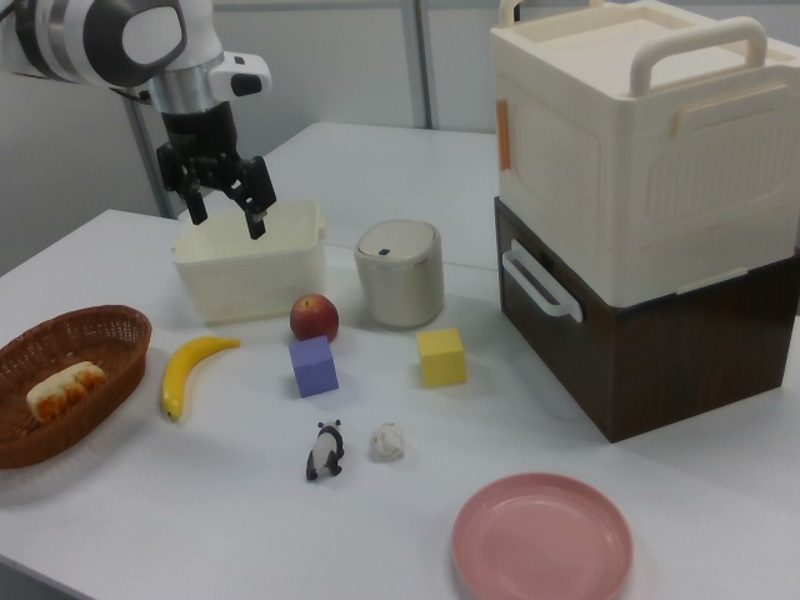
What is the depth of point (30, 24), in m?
0.690
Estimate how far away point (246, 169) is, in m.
0.841
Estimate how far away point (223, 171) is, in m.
0.864
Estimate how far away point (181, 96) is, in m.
0.788
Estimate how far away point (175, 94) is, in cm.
78.6
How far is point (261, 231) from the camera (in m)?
0.905
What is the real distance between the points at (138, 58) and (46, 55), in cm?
8.6
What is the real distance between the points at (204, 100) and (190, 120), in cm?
3.1
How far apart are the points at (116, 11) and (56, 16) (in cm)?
5.6
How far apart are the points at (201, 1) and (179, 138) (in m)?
0.146
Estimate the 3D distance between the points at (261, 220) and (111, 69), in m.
0.261
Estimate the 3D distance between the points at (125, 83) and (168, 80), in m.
0.076
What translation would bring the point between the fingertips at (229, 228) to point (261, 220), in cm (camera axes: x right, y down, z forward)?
4.7, -0.5, -3.8
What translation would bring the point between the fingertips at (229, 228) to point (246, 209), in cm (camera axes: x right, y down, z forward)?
3.3, -1.6, -5.7
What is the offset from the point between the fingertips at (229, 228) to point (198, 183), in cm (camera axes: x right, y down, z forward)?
-2.8, -5.0, -4.0
